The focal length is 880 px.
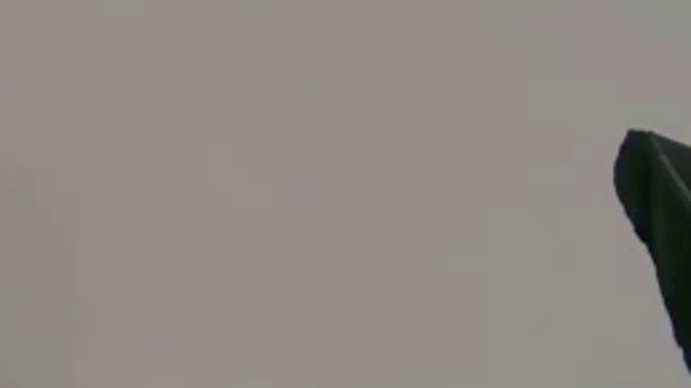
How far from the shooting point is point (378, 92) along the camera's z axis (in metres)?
0.441

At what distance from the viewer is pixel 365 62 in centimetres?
45.2

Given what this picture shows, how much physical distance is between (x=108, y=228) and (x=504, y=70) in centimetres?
21.6

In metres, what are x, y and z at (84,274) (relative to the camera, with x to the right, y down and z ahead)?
(-0.112, 0.034, 0.362)

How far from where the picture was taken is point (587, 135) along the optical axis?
0.435 metres

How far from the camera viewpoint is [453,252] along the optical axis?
0.388 m

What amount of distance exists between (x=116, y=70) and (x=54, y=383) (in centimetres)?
17.0

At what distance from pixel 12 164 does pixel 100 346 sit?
10.5cm

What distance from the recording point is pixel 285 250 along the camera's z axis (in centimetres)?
38.0

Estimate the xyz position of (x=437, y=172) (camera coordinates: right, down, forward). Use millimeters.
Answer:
(41, -10, 414)

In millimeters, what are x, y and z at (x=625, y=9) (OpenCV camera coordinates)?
(148, -100, 494)

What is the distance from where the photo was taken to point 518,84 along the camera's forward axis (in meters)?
0.452

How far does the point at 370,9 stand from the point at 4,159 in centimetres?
21.0

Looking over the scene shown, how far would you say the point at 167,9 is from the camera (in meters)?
0.463

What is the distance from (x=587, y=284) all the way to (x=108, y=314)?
20.1 centimetres

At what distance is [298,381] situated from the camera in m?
0.346

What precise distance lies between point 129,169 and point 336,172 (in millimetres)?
95

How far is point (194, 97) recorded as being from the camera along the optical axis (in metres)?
0.427
